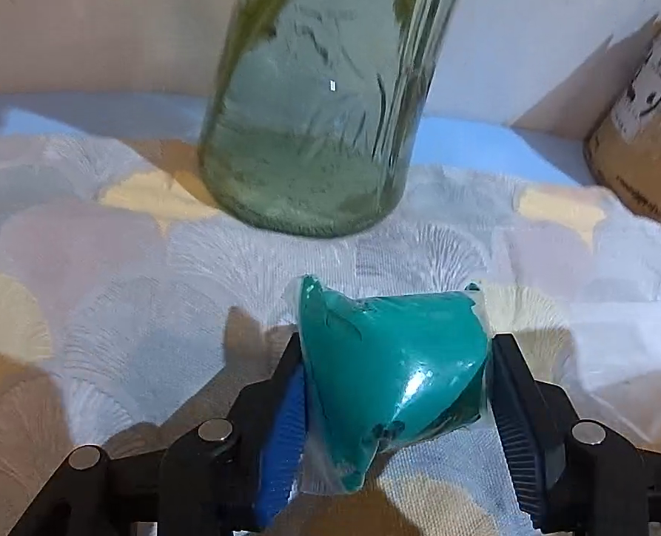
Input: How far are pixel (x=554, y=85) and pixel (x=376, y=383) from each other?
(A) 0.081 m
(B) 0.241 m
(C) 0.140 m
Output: (B)
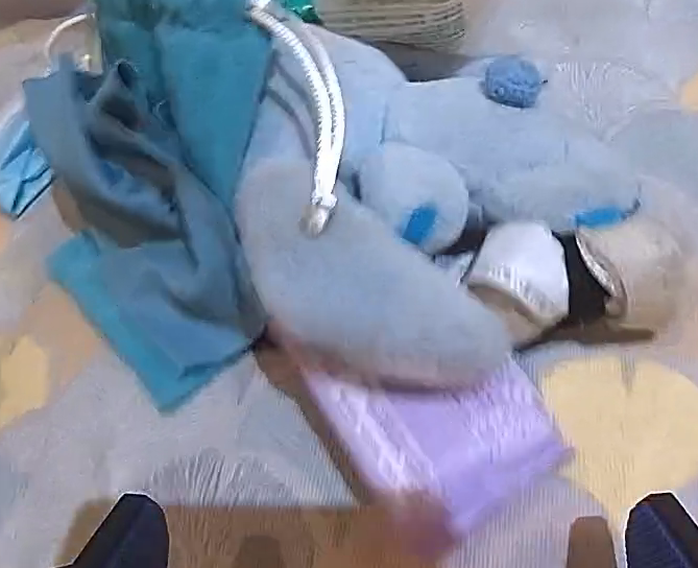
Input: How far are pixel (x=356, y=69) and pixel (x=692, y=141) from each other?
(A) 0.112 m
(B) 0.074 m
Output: (A)
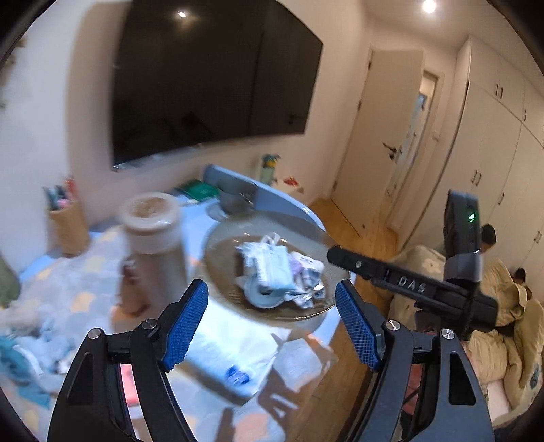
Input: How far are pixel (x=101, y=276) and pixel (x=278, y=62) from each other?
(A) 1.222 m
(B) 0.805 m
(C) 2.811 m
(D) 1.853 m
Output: (B)
